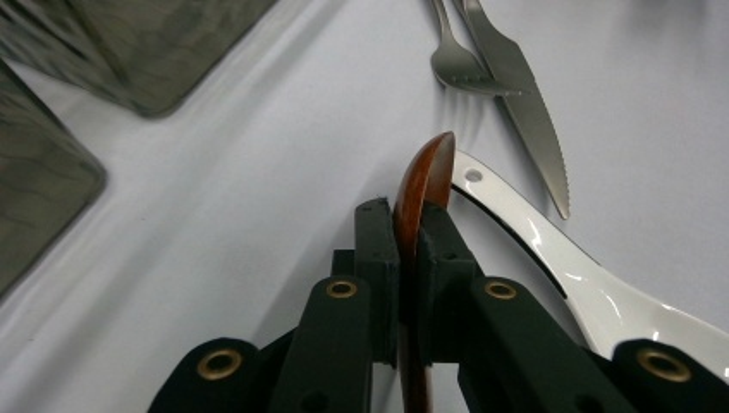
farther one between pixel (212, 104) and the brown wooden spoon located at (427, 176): pixel (212, 104)
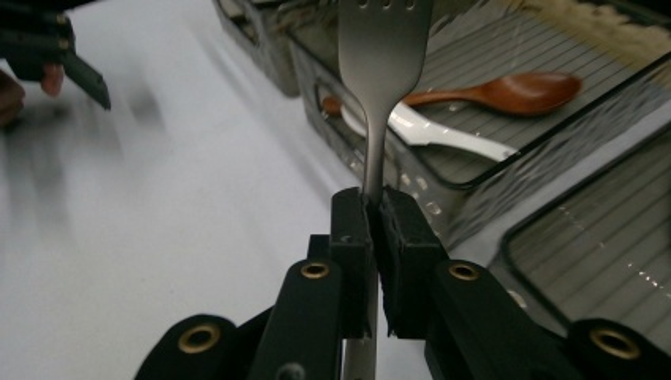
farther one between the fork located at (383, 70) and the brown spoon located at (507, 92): brown spoon
